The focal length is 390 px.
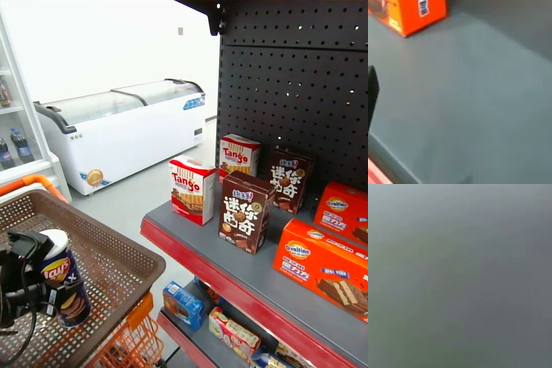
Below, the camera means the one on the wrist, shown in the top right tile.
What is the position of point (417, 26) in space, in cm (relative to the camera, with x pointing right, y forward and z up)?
(-3.1, 29.8, 4.8)

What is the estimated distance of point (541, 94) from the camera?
0.24m

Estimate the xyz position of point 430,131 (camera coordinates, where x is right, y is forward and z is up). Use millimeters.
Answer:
(-17, 234, -24)

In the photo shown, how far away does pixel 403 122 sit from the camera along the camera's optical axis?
0.793 feet

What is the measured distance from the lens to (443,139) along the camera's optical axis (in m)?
0.23

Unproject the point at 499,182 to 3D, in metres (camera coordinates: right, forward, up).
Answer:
(0.022, 0.208, -0.048)

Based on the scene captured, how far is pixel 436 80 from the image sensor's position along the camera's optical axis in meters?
0.26

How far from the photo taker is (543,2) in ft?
1.03

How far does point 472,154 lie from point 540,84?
2.64 inches

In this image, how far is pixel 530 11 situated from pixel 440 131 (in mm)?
132

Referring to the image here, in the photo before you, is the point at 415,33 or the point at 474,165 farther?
the point at 415,33

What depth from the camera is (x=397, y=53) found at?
0.28 metres

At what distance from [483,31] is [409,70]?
0.06 meters

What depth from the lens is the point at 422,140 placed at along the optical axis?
0.23 m

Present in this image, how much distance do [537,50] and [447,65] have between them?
0.06 m

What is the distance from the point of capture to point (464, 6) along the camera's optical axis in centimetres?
31.7

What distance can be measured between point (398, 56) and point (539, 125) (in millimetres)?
113

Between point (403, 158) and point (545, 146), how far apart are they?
0.263ft

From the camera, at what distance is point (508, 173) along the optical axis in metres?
0.21
